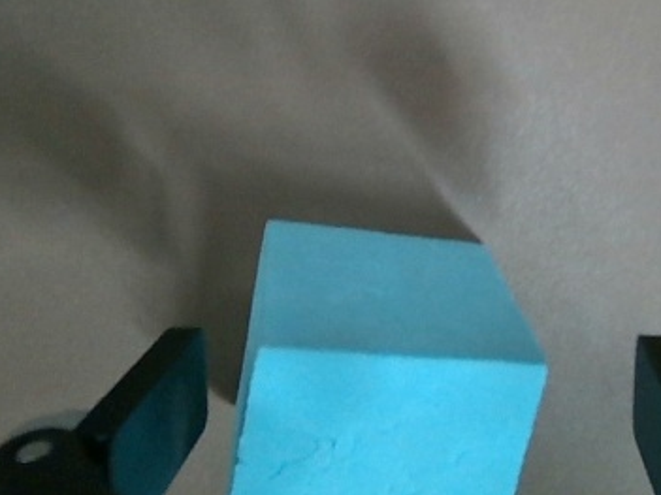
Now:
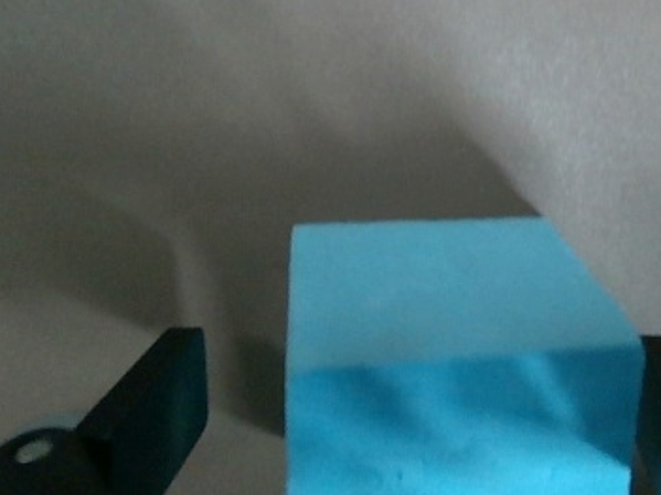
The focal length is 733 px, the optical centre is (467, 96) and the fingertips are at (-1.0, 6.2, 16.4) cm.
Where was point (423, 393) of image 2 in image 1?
[362, 381]
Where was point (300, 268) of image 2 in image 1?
[269, 259]
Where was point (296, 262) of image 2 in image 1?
[266, 253]
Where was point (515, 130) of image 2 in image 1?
[470, 167]
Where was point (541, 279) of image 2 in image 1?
[473, 299]
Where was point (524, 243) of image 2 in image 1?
[464, 265]
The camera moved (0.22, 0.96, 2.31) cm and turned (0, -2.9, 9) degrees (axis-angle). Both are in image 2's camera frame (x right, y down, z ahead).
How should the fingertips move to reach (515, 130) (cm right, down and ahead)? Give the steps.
In image 1: (470, 167)
Lens distortion: small
Without the rotation = (470, 167) rotated by (0, 2.9, -9) degrees = (518, 163)
Parallax in y = 163 − 130 = 33 px
Pixels from centre = 163 − 96 = 67 px
Depth = (focal length × move down − pixels from centre × move ahead) / parallax = (733 × 0.96 − 67 × 2.31) / 33 = (703.68 − 154.77) / 33 = 548.91 / 33 = 16.6 cm
Right of the camera = (x − centre x) × depth / focal length = (515 − 467) × 16.6 / 733 = 1.1 cm
Down from the camera = (y − centre y) × depth / focal length = (130 − 96) × 16.6 / 733 = 0.8 cm
Offset = (right, down, depth) − fingertips = (1.1, 0.8, 16.6) − (-1.0, 6.2, 16.4) = (2.1, -5.4, 0.2) cm
Between the fingers? no
